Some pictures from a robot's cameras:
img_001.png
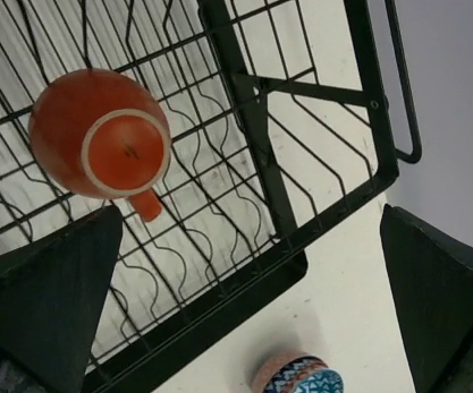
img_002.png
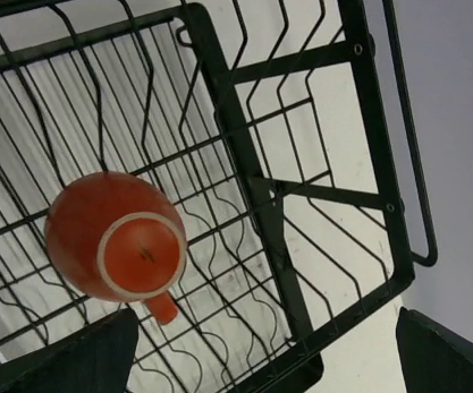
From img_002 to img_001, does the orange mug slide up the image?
yes

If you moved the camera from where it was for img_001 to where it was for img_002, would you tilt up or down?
up

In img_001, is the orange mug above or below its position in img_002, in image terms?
above

